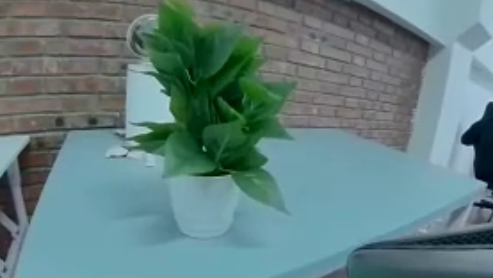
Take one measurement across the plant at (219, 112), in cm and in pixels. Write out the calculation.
Physical size ≈ 16.0 cm
Edge pixels: (201, 176), (244, 31)
Size in pixels = √((244 − 201)² + (176 − 31)²) = 151 px
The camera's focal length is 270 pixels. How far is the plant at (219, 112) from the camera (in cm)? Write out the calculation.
Distance from the camera = focal length × physical size / size in pixels = 270 × 16.0 / 151 = 28.6 cm
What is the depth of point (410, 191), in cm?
61.1
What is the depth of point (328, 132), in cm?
119.7
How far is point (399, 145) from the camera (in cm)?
183.5
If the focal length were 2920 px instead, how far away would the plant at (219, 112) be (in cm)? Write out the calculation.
Distance from the camera = focal length × physical size / size in pixels = 2920 × 16.0 / 151 = 309.4 cm
